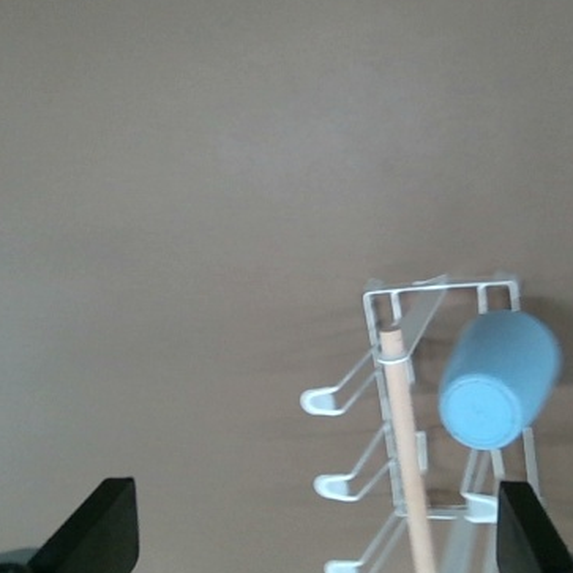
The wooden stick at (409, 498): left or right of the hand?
right
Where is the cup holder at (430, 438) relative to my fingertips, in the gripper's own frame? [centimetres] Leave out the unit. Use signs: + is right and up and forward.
8.0, -11.7, 40.6
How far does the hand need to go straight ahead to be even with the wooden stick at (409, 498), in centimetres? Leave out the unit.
22.9
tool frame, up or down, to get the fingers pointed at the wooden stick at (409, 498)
down
